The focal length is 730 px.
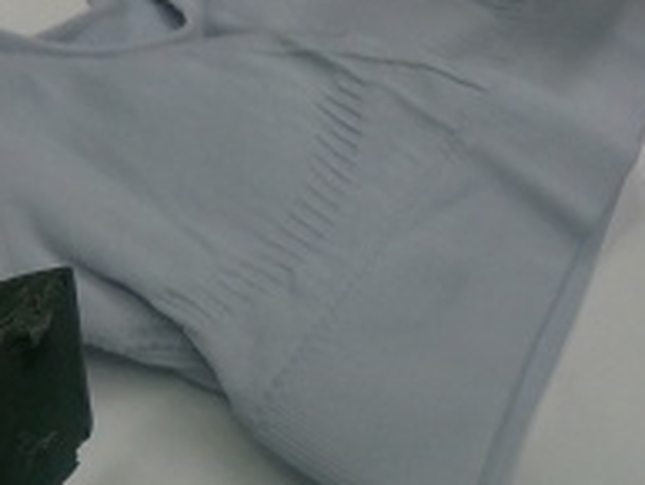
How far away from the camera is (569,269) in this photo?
0.24 m

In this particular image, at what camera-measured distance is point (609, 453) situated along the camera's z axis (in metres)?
0.19

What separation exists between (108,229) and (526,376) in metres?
0.13

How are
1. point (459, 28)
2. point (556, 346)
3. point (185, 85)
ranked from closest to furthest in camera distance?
point (556, 346)
point (185, 85)
point (459, 28)

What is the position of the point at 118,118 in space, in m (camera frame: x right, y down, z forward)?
(-0.065, -0.040, 0.241)

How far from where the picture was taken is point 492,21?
0.34m

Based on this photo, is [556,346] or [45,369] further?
[556,346]

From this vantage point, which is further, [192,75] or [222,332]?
[192,75]

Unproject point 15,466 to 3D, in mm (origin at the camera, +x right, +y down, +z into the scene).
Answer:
(-31, 23, 76)

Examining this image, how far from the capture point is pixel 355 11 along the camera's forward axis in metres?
0.34

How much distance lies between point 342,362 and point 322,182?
0.211 feet

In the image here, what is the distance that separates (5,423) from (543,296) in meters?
0.19

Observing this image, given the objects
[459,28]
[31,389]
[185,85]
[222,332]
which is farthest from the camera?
[459,28]

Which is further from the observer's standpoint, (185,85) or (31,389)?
(185,85)

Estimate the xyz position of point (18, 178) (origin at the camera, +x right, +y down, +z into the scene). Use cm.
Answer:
(-8.8, -1.8, 22.0)

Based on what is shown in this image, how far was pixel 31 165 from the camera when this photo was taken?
22.4 cm

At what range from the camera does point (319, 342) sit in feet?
0.64

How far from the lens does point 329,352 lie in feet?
0.64

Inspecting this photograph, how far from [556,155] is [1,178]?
17.8 centimetres

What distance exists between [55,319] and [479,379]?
0.481 feet

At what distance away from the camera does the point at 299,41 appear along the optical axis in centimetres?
26.5

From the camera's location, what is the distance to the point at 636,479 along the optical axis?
18.8 cm

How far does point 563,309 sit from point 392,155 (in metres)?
0.08
